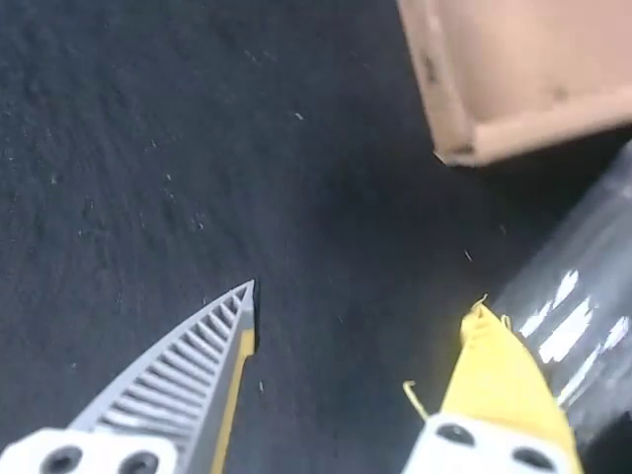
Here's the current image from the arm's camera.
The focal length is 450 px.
Distance (the surface at (435, 179), the surface at (317, 94)): 5.0 cm
range the surface at (260, 358) to the surface at (444, 234): 8.1 cm
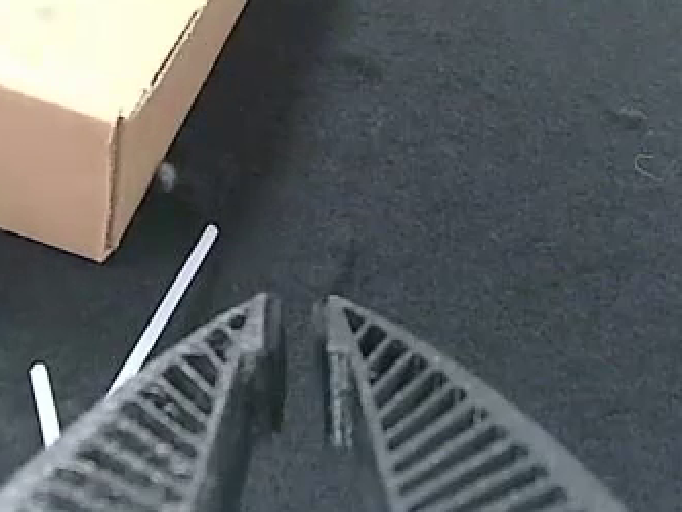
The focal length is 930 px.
Distance (the surface at (367, 117), the surface at (568, 394)): 9.5 cm
range the surface at (527, 220) to the surface at (623, 197): 3.4 cm
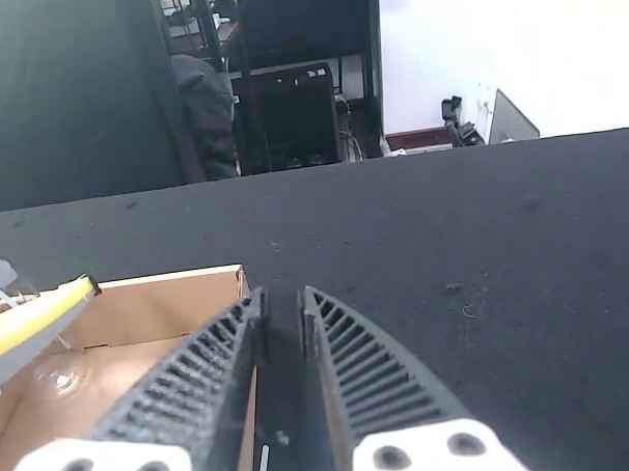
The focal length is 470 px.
Distance (the surface at (31, 179), the surface at (290, 224)): 50.1 cm
range the surface at (439, 214) to the surface at (216, 192): 19.0 cm
